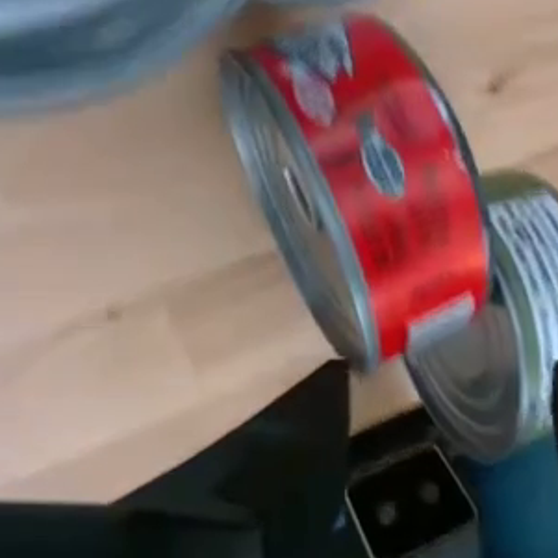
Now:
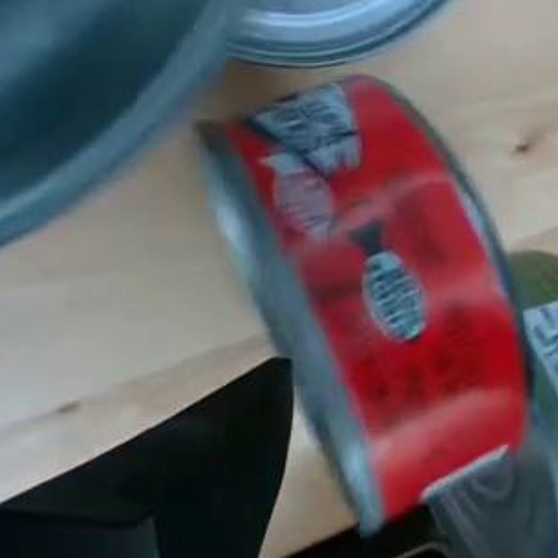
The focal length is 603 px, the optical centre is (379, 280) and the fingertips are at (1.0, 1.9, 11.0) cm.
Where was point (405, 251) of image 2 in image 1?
[390, 135]
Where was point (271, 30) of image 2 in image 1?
out of view
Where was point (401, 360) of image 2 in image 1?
[390, 213]
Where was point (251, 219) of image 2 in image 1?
[271, 121]
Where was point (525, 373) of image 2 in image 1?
[485, 237]
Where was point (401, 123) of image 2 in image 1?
[386, 44]
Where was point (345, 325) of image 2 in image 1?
[348, 188]
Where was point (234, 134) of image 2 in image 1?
[258, 55]
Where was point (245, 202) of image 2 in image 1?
[267, 107]
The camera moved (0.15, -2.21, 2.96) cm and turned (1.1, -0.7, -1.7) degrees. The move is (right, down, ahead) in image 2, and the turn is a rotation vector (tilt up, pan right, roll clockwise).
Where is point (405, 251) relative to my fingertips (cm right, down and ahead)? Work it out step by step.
In image 1: (390, 135)
Lens distortion: small
With the camera's turn undone = (390, 135) rotated by (-1.1, 0.7, 1.7) degrees = (401, 148)
Parallax in y = 148 − 251 = -103 px
Pixels from centre = 148 − 280 = -132 px
Depth = (focal length × move down − pixels from centre × move ahead) ÷ parallax = (603 × (-2.21) − (-132) × 2.96) ÷ (-103) = (-1332.63 − (-390.72)) ÷ (-103) = -941.91 ÷ (-103) = 9.1 cm
Right of the camera = (x − centre x) × depth ÷ focal length = (405 − 379) × 9.1 ÷ 603 = 0.4 cm
Down from the camera = (y − centre y) × depth ÷ focal length = (251 − 280) × 9.1 ÷ 603 = -0.4 cm
Offset = (right, down, depth) − fingertips = (0.4, -0.4, 9.1) − (1.0, 1.9, 11.0) = (-0.6, -2.3, -1.9) cm
Between the fingers? no
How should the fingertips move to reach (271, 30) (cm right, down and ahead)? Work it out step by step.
In image 1: out of view, so can't triangulate
Depth by eye ≈ 10.8 cm
Right of the camera = (x − centre x) × depth ÷ focal length = (271 − 379) × 10.8 ÷ 603 = -1.9 cm
Down from the camera = (y − centre y) × depth ÷ focal length = (30 − 280) × 10.8 ÷ 603 = -4.5 cm
Offset = (right, down, depth) − fingertips = (-1.9, -4.5, 10.8) − (1.0, 1.9, 11.0) = (-2.9, -6.4, -0.2) cm
Between the fingers? no
